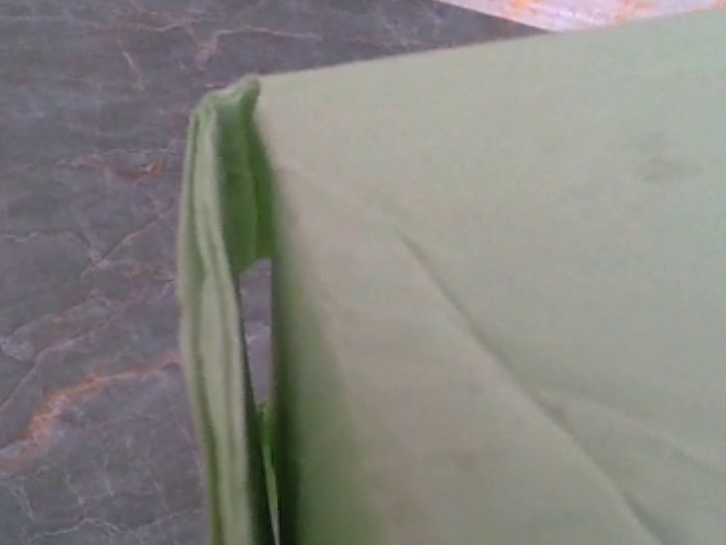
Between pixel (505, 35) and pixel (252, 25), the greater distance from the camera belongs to pixel (505, 35).
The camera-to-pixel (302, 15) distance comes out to 419 millimetres.
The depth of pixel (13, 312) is 263 millimetres.
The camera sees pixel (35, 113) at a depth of 313 millimetres.
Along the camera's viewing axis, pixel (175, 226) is 311 millimetres out.
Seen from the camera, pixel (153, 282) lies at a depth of 293 millimetres.
